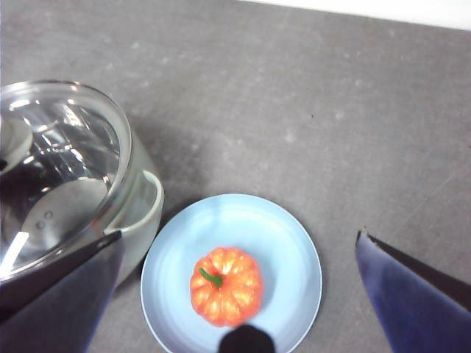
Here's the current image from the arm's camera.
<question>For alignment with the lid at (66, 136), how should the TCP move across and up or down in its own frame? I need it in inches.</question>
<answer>left 8.5 inches and down 1.3 inches</answer>
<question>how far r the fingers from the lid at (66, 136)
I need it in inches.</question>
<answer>14.3 inches</answer>
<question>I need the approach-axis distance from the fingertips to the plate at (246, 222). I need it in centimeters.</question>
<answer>25.7 centimeters</answer>
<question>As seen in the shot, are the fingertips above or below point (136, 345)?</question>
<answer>above</answer>
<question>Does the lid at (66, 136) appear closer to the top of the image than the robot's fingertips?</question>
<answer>yes</answer>
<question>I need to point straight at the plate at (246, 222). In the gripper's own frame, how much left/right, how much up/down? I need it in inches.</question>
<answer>right 0.3 inches and down 5.4 inches</answer>
